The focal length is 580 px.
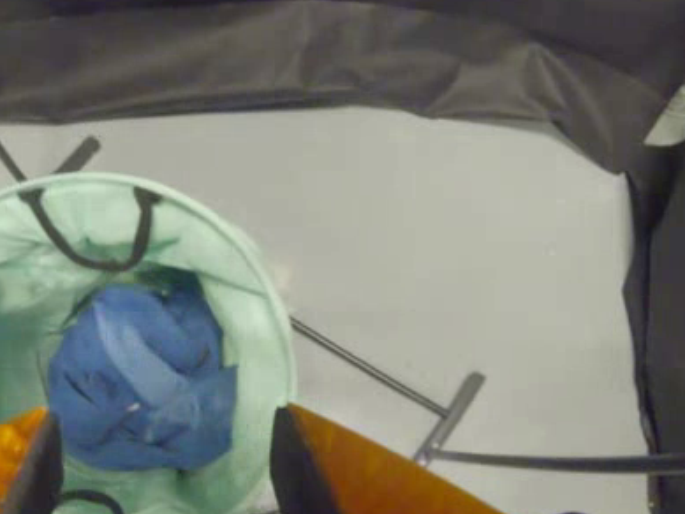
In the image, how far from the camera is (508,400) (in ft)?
2.94

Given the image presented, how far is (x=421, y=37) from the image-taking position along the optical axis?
921 mm

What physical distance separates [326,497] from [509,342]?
34.40 inches

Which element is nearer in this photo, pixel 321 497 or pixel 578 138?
pixel 321 497

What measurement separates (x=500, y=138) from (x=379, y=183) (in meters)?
0.28

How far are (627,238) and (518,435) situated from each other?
462 mm

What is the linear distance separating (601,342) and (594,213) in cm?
26.9

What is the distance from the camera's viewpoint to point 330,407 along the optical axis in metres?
0.86

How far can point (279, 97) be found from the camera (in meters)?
0.97

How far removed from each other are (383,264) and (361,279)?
1.75 inches

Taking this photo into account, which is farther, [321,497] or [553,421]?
[553,421]

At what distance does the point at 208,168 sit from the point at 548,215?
635mm

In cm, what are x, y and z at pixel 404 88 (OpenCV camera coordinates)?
(12.7, -34.2, 99.7)

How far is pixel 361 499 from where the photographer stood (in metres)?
0.11

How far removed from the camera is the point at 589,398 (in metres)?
0.91

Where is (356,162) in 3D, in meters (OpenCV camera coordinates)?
(0.029, -0.187, 0.992)

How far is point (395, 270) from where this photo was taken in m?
0.94

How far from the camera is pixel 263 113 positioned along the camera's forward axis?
3.322 ft

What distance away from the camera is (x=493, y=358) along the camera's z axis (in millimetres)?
915

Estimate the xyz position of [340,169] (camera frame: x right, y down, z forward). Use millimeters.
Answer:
(0, -172, 984)

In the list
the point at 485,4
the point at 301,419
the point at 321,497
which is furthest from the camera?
the point at 485,4

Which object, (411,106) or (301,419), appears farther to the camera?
(411,106)

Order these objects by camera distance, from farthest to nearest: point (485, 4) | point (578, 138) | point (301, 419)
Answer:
point (578, 138) > point (485, 4) > point (301, 419)
